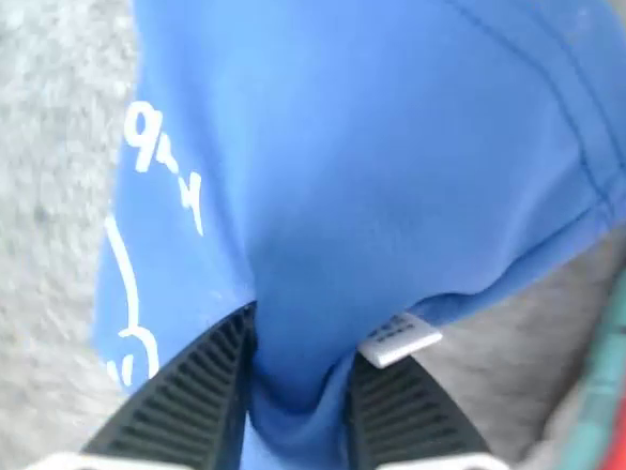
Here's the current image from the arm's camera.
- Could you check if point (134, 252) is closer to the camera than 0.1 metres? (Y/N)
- N
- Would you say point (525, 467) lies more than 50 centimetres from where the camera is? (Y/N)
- N
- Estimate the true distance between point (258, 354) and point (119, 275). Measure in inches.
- approx 3.7 inches
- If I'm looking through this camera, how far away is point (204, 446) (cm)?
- Approximately 8.3 centimetres.
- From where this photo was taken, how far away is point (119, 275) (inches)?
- 7.7 inches.
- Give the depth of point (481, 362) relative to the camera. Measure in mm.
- It's 210 millimetres away.
